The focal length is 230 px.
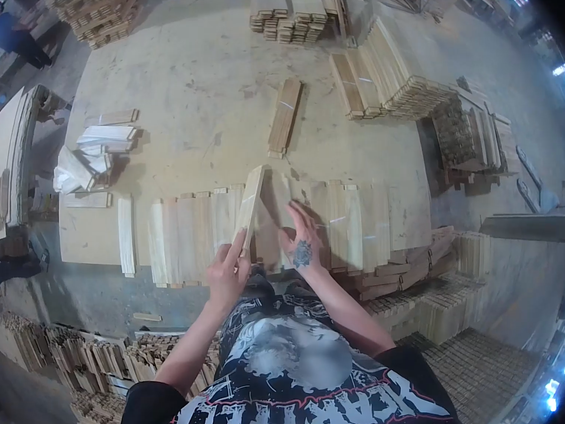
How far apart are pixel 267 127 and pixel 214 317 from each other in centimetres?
48.4

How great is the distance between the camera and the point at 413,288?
1.307m

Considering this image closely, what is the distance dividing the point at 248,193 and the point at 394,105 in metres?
0.461

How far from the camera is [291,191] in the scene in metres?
0.579

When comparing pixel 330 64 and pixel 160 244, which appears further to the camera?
pixel 330 64

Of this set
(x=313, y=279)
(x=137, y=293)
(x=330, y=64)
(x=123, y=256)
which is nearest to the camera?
(x=313, y=279)

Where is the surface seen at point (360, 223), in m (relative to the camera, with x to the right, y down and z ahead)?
(0.209, 0.030, 0.588)

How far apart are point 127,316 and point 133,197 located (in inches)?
50.91

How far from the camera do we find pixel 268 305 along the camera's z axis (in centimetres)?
54.1

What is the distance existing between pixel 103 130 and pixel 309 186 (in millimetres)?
654

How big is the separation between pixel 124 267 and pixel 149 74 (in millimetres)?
618

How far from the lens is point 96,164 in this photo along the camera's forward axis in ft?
1.520

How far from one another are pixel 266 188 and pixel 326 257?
0.235 metres

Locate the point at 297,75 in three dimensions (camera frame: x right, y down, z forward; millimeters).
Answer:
(54, -412, 599)

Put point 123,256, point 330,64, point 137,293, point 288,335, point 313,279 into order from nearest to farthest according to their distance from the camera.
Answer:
1. point 288,335
2. point 313,279
3. point 123,256
4. point 330,64
5. point 137,293

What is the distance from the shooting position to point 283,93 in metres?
0.582

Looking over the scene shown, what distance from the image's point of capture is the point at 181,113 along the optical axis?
56.2 centimetres

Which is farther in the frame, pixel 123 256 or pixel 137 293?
pixel 137 293

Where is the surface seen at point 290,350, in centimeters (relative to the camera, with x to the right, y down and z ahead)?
(1.7, 21.0, 30.2)

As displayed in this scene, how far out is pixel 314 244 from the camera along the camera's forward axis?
49.6 centimetres

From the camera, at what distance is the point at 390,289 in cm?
110.7

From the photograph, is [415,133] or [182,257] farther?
[415,133]

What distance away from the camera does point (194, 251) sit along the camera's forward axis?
0.542m
